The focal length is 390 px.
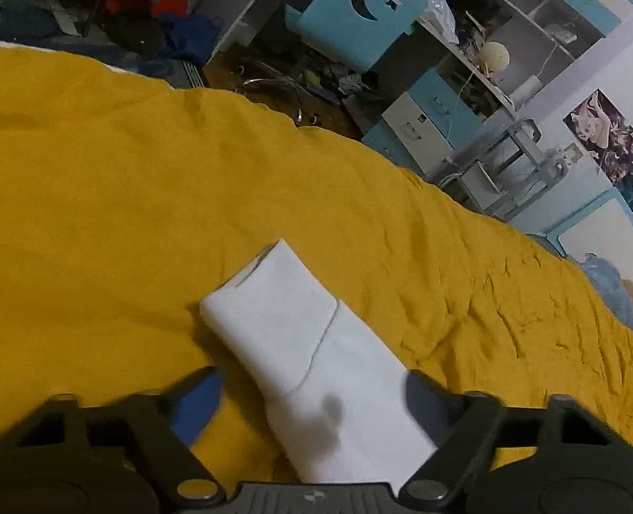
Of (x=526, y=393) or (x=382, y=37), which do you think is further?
(x=382, y=37)

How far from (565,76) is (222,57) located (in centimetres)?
174.1

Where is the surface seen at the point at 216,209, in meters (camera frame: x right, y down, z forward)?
(-0.056, -0.027, 0.217)

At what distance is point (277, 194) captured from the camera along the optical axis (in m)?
0.264

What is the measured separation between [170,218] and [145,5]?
200.8 centimetres

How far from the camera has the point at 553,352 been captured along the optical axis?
677 millimetres

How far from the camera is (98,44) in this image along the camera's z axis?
1354mm

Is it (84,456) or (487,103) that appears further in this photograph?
(487,103)

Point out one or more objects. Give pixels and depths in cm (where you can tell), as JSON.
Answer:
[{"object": "bedspread", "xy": [50, 221]}, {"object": "blue chair", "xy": [364, 12], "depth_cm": 132.7}]

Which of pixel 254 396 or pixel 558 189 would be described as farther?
pixel 558 189

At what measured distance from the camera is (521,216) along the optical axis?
5.905 feet

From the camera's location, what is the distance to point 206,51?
1606mm

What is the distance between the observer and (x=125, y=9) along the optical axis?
1.487m

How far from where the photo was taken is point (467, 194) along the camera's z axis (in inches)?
64.28

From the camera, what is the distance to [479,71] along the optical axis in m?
1.553

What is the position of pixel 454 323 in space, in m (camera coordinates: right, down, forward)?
(0.139, 0.066, 0.373)

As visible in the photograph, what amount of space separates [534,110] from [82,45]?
2134mm

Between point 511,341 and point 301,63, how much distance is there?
69.33 inches
